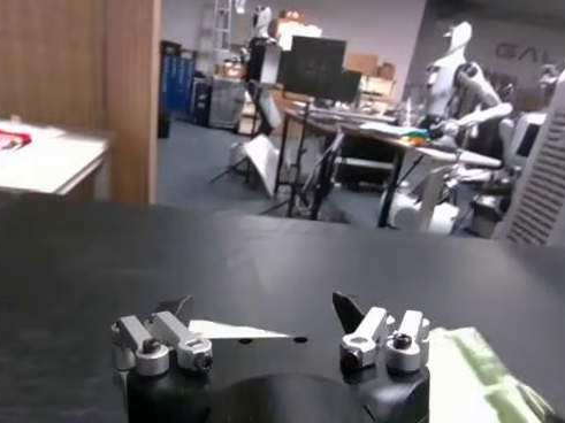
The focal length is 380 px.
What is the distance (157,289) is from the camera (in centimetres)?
39.1

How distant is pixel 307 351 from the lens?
172 millimetres

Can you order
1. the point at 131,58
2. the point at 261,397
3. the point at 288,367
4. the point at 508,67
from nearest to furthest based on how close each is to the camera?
the point at 261,397 → the point at 288,367 → the point at 131,58 → the point at 508,67

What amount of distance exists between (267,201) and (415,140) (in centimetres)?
162.1

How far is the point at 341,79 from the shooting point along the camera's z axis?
2173mm

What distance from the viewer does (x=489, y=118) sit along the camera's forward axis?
2.57 metres

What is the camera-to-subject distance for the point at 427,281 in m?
0.52

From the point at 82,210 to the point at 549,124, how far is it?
1605mm

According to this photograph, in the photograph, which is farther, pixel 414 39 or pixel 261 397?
pixel 414 39

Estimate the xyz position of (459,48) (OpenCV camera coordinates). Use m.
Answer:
(1.234, -1.138, 2.748)

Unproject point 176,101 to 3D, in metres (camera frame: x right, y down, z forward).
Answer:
(-2.088, -2.159, 7.288)

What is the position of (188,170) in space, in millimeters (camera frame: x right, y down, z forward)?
(-958, -412, 3764)

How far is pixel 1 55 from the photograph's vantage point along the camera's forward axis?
112.7 centimetres

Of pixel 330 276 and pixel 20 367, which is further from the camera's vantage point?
pixel 330 276

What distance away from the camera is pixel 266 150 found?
3.53 meters

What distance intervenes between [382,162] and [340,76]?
2.14 meters

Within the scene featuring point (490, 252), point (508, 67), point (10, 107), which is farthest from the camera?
point (508, 67)

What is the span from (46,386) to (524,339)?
46.6 cm

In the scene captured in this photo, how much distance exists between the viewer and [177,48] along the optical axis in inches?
281.91

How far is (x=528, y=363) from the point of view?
39.4 cm

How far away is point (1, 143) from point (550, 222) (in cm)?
163.2

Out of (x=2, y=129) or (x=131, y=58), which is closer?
(x=2, y=129)

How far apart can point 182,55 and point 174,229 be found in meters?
7.55
